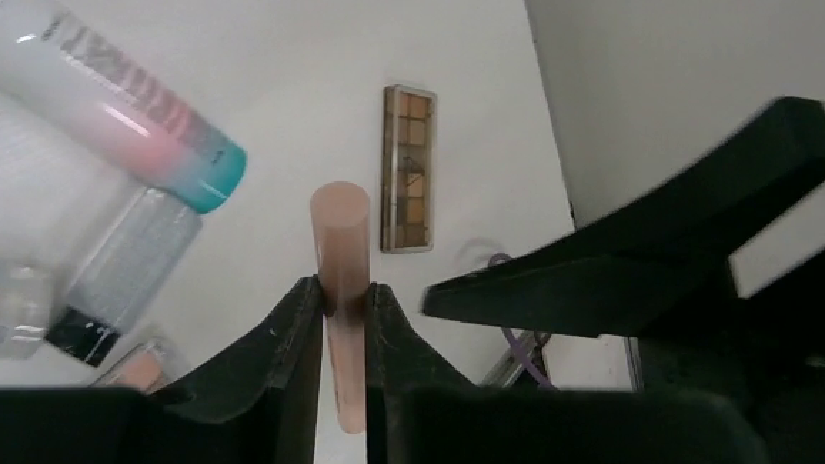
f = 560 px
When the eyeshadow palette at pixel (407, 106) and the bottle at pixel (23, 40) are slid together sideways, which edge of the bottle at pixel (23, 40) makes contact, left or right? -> Right.
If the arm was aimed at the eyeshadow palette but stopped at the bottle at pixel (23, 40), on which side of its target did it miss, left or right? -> Left.
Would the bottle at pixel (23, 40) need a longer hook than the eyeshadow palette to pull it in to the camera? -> No.
